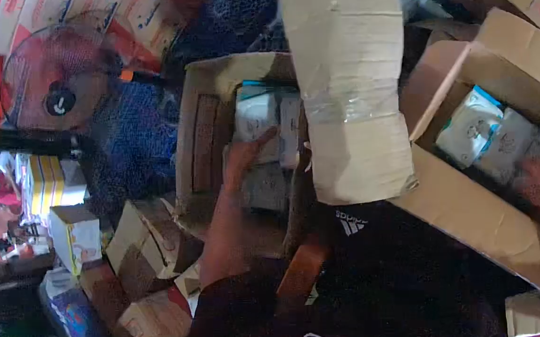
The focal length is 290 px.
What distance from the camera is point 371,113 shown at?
1.143 ft

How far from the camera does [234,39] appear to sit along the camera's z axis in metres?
1.280

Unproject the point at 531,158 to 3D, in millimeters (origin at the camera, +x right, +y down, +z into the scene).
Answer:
(530, -7, 415)

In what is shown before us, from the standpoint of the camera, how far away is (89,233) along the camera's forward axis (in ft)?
3.485

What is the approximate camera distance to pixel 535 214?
29.3 centimetres

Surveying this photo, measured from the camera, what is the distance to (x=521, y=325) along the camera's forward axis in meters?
0.268

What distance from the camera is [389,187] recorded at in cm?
36.9

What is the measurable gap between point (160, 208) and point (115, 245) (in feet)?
0.966

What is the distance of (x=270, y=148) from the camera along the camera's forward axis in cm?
62.7

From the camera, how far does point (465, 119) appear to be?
0.489 meters

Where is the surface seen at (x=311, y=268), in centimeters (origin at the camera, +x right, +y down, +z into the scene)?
(6.2, 16.7, 45.6)

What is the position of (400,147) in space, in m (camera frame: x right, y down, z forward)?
(0.179, -0.028, 0.368)

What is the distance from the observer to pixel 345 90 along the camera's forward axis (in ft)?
1.126
